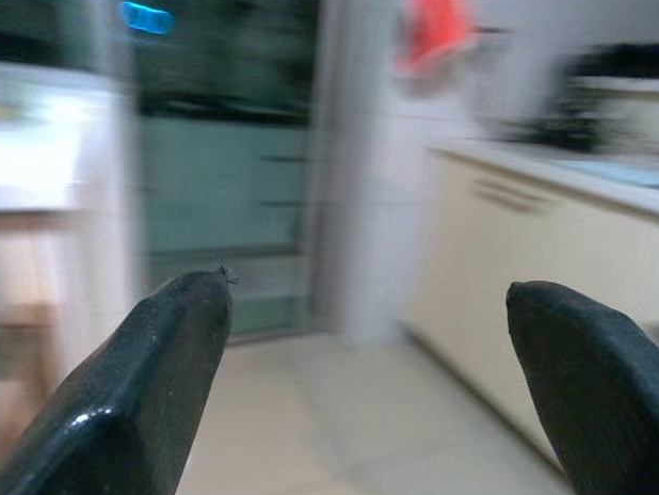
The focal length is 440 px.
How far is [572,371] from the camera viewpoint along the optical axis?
73mm

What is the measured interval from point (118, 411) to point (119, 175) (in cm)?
95.9

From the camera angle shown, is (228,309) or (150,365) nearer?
(150,365)

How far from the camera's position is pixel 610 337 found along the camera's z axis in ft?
0.22

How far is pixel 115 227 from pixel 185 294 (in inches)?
35.75

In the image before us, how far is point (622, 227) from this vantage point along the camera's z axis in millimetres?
910

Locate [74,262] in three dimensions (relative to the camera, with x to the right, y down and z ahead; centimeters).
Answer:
(-32.2, 2.0, 54.8)

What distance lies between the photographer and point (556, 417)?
78 millimetres

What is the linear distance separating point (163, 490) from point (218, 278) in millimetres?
40

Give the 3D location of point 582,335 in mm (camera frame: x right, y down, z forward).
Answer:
(42, 15, 71)

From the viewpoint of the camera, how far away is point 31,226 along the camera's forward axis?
20.17 inches

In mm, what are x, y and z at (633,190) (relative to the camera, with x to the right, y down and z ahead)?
(625, -117, 886)

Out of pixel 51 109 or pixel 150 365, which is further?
pixel 51 109

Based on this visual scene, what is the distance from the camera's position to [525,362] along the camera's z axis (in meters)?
0.09

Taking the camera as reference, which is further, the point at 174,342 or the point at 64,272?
the point at 64,272

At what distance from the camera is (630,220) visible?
897 millimetres

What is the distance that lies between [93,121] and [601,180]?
3.509 ft

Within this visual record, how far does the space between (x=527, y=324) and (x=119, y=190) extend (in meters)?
0.96

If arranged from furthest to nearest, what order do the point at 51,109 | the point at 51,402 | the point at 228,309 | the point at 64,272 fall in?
the point at 51,109, the point at 64,272, the point at 228,309, the point at 51,402

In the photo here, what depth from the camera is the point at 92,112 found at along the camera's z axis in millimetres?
883

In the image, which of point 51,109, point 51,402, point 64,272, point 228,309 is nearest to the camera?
point 51,402

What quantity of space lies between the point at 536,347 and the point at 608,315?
16mm

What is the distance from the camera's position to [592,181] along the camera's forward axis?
3.107 feet
